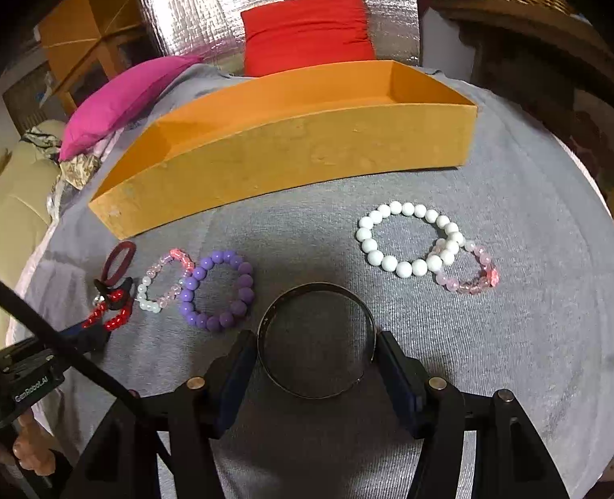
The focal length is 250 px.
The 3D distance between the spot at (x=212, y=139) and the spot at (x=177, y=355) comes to 293 millimeters.
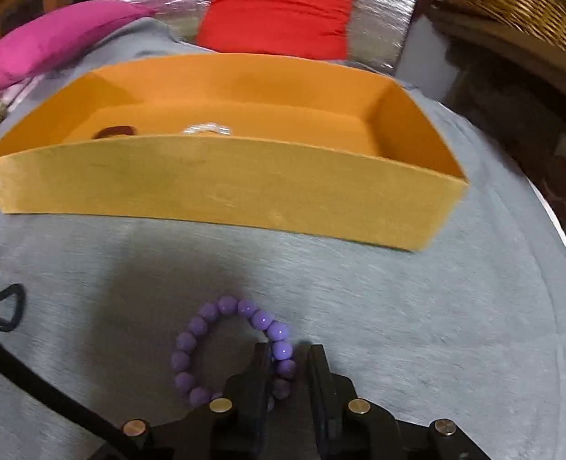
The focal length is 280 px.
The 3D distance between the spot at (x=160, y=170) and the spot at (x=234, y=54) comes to 198 millimeters.
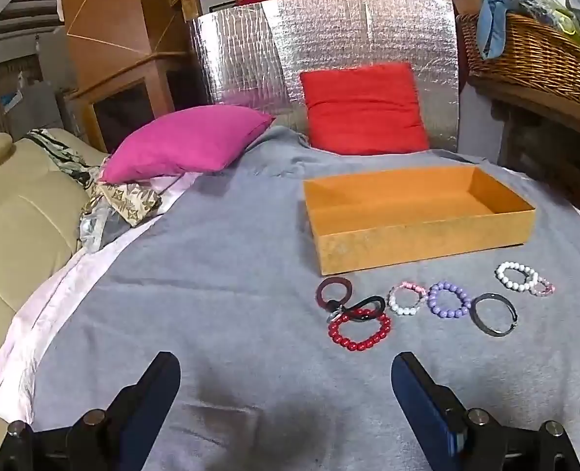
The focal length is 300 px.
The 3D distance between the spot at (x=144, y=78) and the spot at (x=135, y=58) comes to 92 millimeters.
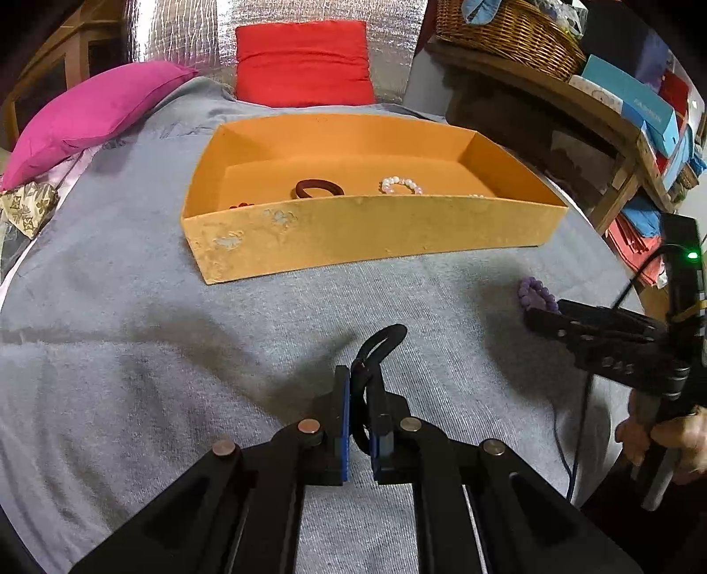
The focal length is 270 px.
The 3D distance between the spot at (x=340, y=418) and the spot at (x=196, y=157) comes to 403 millimeters.
